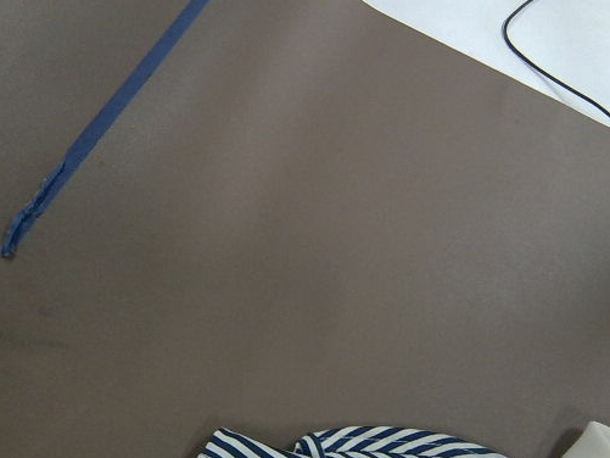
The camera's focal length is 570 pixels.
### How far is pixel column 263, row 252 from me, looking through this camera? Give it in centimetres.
Depth: 29.5 cm.

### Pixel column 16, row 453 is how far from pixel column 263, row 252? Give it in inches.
That's roughly 5.5 in.

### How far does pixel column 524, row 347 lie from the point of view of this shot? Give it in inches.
Somewhere near 11.9 in.

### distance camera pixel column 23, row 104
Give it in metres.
Its depth is about 0.305 m.

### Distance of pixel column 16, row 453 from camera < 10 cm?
No.

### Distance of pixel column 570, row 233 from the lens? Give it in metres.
It's roughly 0.339 m from the lens.

